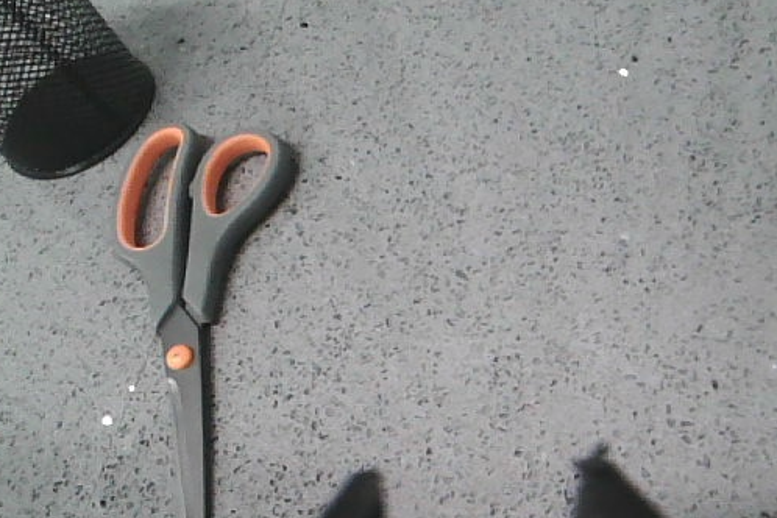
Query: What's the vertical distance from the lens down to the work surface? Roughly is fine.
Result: approx. 236mm
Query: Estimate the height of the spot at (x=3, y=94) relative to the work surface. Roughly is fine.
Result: approx. 40mm
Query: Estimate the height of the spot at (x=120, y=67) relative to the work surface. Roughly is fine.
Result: approx. 21mm
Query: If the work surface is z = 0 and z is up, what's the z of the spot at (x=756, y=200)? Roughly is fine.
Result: approx. 0mm
